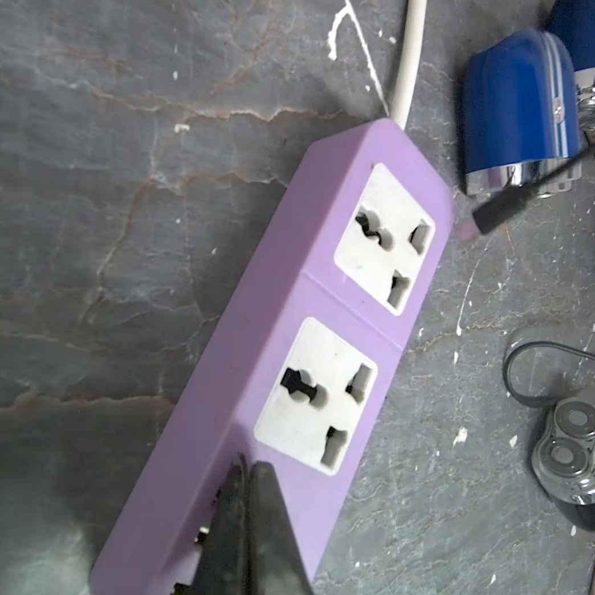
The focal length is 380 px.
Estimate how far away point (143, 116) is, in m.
0.113
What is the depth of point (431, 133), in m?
0.175
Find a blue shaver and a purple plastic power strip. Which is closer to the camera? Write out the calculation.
Blue shaver: at (522, 134), depth ≈ 16.3 cm
Purple plastic power strip: at (294, 283), depth ≈ 10.2 cm
Comparison: 10.2 < 16.3
Closer: purple plastic power strip
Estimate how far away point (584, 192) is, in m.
0.251
